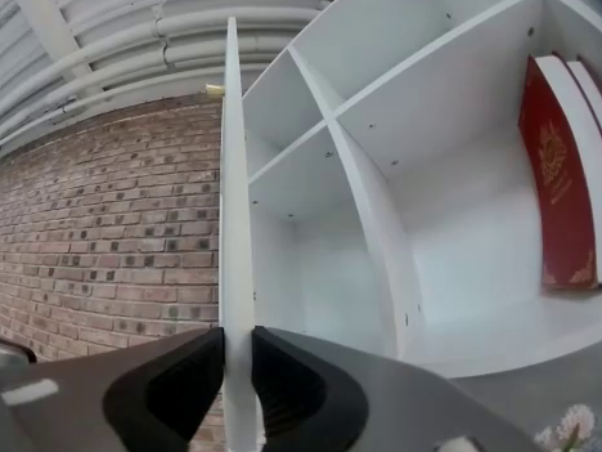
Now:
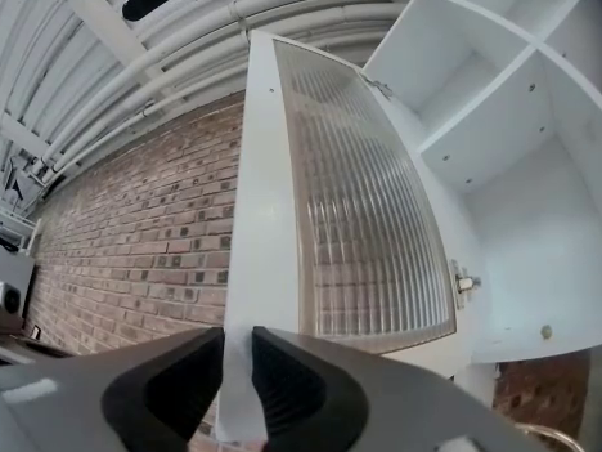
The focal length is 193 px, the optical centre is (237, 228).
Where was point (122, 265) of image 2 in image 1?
[33, 262]
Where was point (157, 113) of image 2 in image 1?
[78, 109]
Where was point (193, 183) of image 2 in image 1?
[95, 189]
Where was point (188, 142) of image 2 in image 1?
[98, 146]
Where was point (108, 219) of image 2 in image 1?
[21, 215]
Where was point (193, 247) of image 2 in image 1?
[89, 249]
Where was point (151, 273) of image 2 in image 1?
[56, 270]
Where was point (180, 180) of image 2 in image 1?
[85, 185]
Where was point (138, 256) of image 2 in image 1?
[46, 255]
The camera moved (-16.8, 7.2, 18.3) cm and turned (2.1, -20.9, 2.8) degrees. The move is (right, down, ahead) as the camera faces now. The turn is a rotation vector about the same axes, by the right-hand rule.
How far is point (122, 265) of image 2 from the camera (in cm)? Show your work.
Same point in image 1: (33, 262)
Lens distortion: too large to triangulate
Depth ≈ 82.5 cm
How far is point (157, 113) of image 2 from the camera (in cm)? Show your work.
Same point in image 1: (78, 109)
Lens distortion: too large to triangulate
Depth ≈ 126.0 cm
